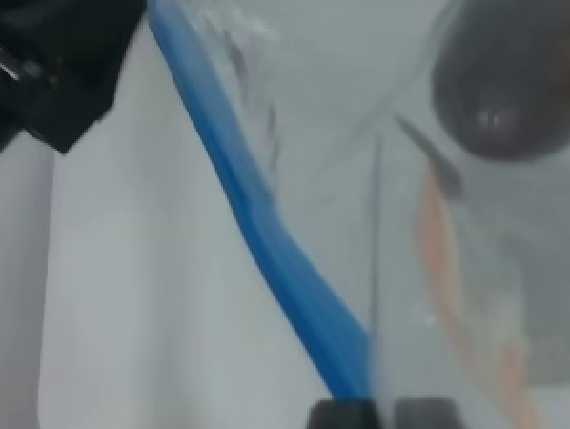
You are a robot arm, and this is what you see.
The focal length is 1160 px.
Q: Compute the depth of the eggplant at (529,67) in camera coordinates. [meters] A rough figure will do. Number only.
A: 0.40
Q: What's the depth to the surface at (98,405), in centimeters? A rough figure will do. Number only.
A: 89
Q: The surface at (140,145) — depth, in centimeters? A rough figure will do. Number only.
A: 82
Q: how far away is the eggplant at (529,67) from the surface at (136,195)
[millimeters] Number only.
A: 460
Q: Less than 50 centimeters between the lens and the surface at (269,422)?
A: No
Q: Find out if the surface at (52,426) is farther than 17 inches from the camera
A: Yes
